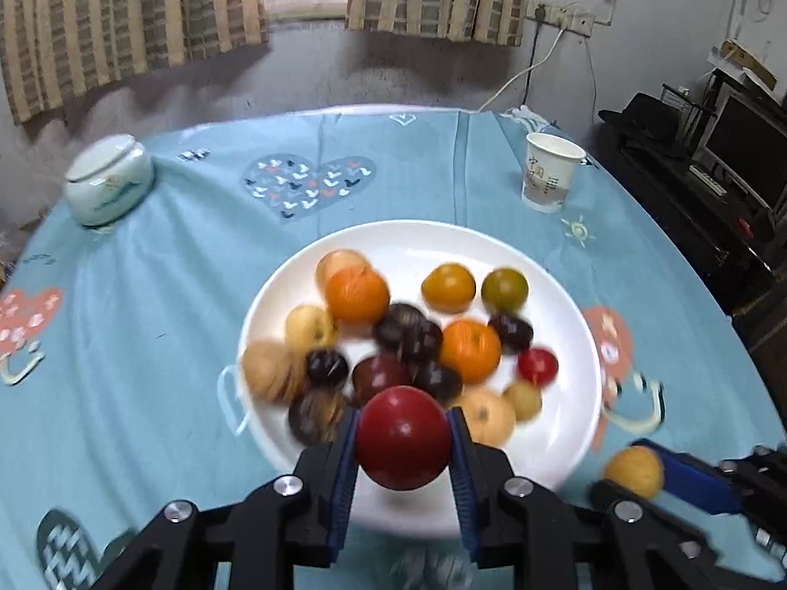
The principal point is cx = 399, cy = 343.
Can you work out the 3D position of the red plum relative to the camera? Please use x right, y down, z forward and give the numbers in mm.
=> (1, 35, 100)
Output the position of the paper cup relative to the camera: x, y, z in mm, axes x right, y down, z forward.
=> (168, -168, 370)
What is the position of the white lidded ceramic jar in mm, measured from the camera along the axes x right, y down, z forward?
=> (-357, -171, 322)
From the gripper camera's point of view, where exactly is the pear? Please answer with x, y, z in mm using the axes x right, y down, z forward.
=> (87, 56, 111)
